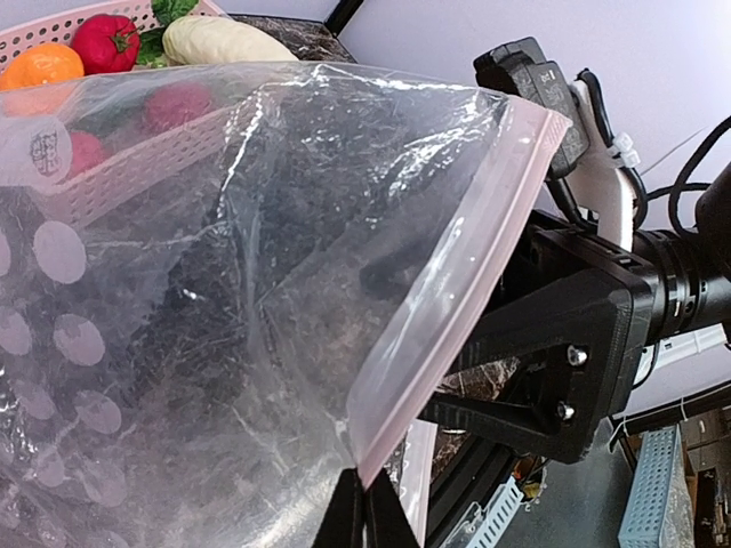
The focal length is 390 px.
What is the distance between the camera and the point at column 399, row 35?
25.9 inches
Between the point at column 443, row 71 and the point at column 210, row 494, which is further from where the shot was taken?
the point at column 443, row 71
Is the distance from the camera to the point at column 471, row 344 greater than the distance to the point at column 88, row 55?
no
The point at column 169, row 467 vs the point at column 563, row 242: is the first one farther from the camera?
yes
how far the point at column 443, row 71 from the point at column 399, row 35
4.9 inches
